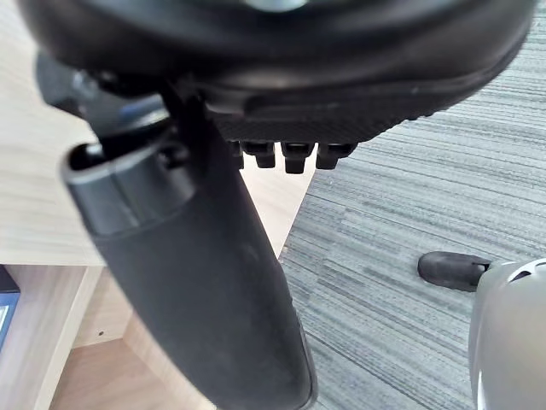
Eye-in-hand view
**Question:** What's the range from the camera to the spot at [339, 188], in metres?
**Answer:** 0.656 m

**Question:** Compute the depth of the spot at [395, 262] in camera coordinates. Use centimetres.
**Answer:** 56.8 cm

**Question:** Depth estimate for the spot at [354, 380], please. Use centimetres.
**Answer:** 56.1 cm

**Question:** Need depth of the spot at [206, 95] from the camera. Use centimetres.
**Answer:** 5.2 cm

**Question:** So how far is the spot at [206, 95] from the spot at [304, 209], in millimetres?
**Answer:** 641 mm

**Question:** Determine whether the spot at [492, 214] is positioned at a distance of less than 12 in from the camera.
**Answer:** no

